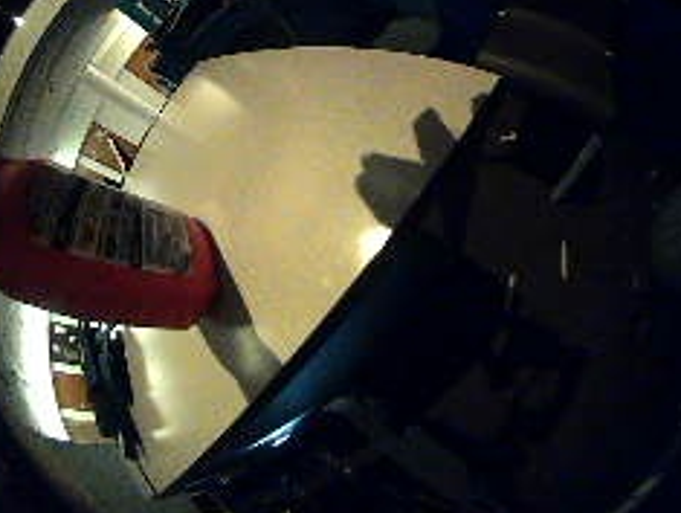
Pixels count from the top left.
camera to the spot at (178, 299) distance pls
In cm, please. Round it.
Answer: Roughly 10cm.
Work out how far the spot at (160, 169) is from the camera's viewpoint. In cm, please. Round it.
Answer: Roughly 27cm.
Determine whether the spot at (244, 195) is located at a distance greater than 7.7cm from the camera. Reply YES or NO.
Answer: YES.
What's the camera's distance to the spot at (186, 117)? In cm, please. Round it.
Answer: Roughly 27cm.
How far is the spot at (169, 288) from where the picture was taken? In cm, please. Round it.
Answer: Roughly 10cm.
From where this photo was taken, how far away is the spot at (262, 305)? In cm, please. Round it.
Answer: Roughly 11cm.
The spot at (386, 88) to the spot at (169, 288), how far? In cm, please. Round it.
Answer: Roughly 16cm.
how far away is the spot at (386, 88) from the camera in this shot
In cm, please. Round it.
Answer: Roughly 10cm.
